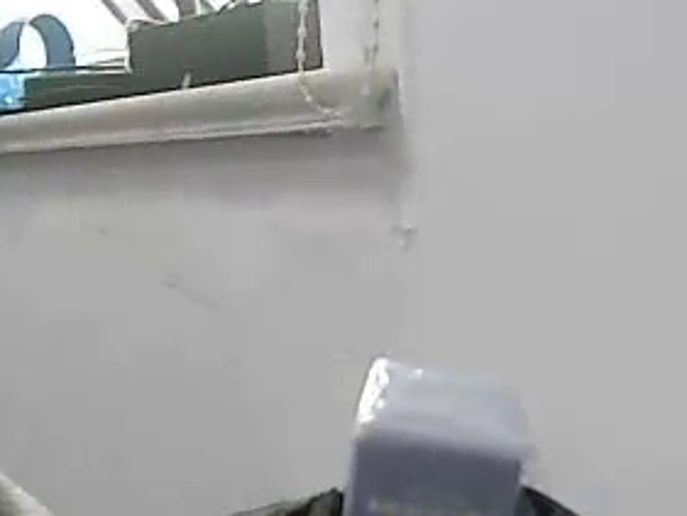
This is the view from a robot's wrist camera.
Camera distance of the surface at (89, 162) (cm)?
Close to 85.9 cm.
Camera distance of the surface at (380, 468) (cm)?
Close to 11.3 cm.
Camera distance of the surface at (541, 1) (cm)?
Close to 49.8 cm.
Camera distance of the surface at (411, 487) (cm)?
Close to 11.3 cm.
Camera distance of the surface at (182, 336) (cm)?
Close to 78.4 cm.
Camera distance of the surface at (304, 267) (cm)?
Close to 66.4 cm.
